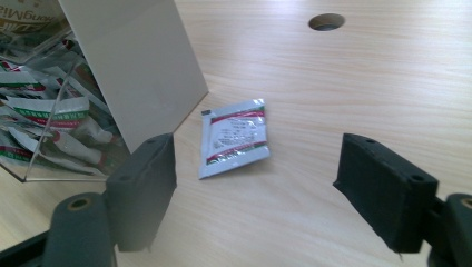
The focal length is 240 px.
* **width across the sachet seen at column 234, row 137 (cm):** 7
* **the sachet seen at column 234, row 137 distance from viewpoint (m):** 0.23
